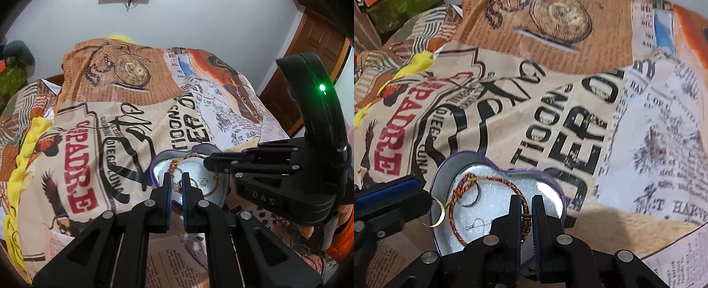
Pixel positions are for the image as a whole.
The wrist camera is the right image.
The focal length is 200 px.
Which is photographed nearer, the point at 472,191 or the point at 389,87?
the point at 472,191

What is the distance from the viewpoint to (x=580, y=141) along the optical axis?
0.17 metres

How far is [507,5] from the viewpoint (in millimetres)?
306

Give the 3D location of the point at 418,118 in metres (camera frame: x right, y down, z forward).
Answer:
(-0.120, -0.029, 0.185)

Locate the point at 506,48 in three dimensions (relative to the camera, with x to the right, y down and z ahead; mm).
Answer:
(-41, -170, 315)

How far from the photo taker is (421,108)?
195mm

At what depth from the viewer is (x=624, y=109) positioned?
18.7 centimetres

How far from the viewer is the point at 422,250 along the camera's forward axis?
0.453 ft

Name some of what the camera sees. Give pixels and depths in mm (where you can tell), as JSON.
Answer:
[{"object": "bracelet", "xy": [459, 197]}, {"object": "tin", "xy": [551, 194], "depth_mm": 129}, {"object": "gold ring", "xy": [440, 213]}]

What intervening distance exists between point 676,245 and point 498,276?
4.81 inches

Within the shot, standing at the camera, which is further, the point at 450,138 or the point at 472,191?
the point at 450,138

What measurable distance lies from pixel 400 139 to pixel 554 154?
6.38 inches

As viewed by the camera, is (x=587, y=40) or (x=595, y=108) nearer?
(x=595, y=108)

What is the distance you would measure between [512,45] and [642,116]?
0.25 m

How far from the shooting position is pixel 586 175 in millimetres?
157

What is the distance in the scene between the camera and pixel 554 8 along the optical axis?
0.32 meters

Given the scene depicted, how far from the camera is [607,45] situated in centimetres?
32.8

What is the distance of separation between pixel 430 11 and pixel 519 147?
92.7 cm
